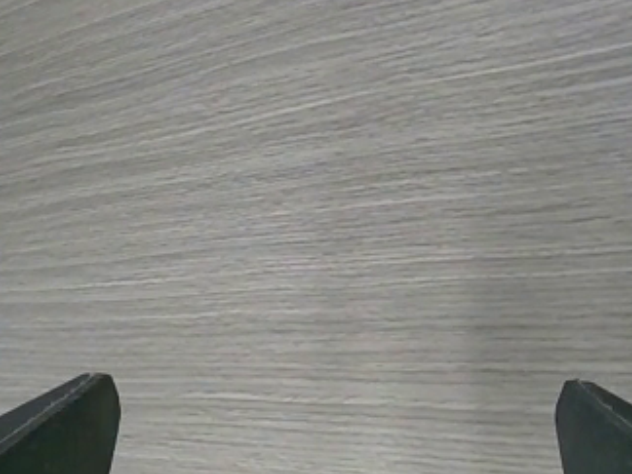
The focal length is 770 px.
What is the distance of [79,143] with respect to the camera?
0.401 m

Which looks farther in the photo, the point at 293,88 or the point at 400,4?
the point at 293,88

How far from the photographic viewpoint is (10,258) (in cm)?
42.4

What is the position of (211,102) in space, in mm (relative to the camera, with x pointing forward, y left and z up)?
(350, 46, 60)

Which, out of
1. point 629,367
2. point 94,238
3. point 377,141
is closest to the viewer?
point 629,367

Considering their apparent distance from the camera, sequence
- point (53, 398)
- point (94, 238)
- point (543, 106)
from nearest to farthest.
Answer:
point (53, 398) → point (543, 106) → point (94, 238)

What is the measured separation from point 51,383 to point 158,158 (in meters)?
0.131

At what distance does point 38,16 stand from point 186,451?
253 mm

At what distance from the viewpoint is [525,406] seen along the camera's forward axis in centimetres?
25.1

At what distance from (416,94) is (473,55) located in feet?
0.082

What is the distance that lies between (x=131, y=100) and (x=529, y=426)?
24.5cm

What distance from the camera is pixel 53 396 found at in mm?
126

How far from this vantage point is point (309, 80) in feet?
1.049

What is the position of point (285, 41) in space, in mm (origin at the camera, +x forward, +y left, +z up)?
(329, 12, 81)

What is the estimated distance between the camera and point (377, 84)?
0.300 m

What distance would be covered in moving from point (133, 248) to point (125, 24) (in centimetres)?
11.2

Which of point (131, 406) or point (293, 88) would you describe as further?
point (131, 406)

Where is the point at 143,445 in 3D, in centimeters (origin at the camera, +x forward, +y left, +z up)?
(35.1, 8.0, -9.7)

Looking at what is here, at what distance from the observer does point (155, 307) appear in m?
0.357

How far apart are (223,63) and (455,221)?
0.137 meters

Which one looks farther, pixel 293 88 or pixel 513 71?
pixel 293 88

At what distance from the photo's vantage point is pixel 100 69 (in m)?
0.397

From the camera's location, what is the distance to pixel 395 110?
0.294 m
